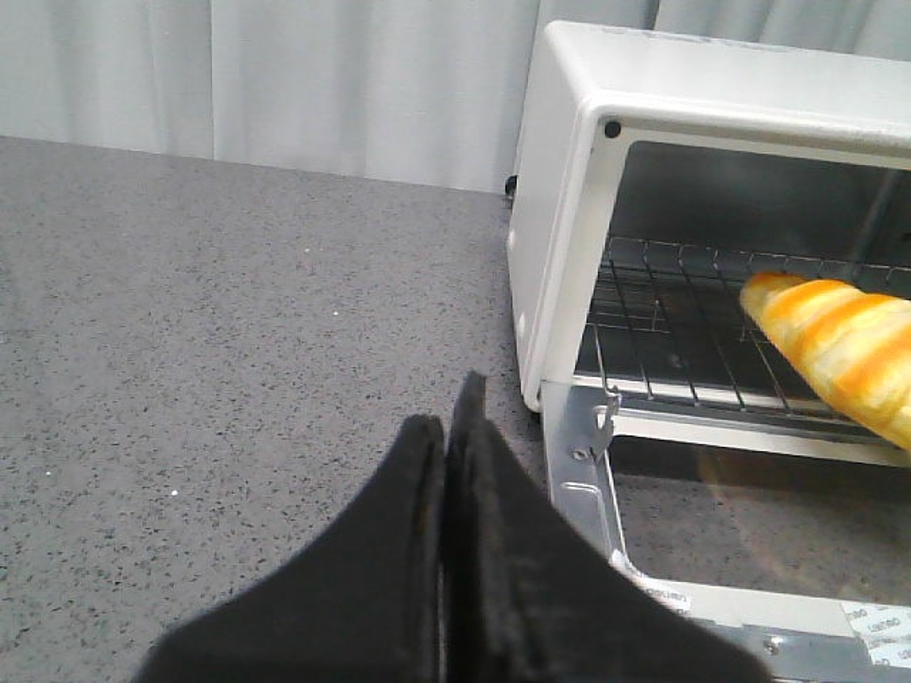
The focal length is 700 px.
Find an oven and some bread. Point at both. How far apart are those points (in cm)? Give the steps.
Oven: at (701, 470), depth: about 40.5 cm
Bread: at (843, 335), depth: about 33.9 cm
Difference across the image: about 9.2 cm
Depth difference = 40.5 - 33.9 = 6.6 cm
Total distance = sqrt(difference across the image^2 + depth difference^2) = sqrt(9.2^2 + 6.6^2) = 11.3 cm
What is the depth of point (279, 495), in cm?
35.7
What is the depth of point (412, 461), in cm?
10.1
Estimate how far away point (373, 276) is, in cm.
56.1
